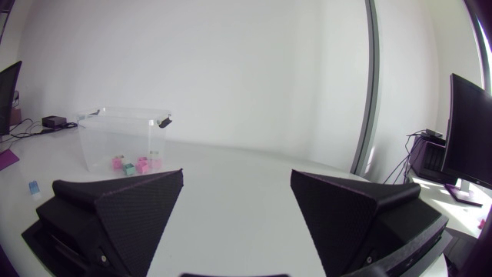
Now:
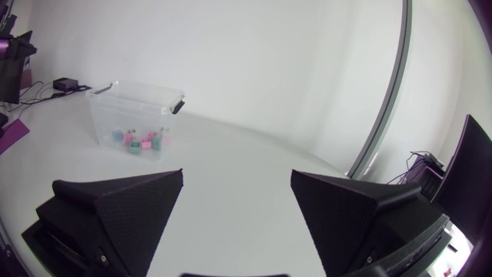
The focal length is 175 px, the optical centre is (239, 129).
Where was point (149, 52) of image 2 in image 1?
[133, 84]
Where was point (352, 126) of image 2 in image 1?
[343, 125]
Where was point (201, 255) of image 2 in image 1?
[208, 269]
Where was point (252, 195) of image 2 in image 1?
[255, 202]
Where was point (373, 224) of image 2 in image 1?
on the gripper
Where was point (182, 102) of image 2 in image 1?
[169, 120]
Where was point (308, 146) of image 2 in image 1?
[304, 154]
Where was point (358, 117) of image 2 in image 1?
[347, 114]
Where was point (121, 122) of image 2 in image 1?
[109, 142]
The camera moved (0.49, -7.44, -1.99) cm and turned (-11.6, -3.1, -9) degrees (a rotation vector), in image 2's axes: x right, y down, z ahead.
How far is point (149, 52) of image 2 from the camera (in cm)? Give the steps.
In image 1: (133, 84)
Lens distortion: too large to triangulate
Depth ~ 72.6 cm
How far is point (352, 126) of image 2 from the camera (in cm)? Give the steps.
In image 1: (343, 125)
Lens distortion: too large to triangulate
Depth ~ 79.1 cm
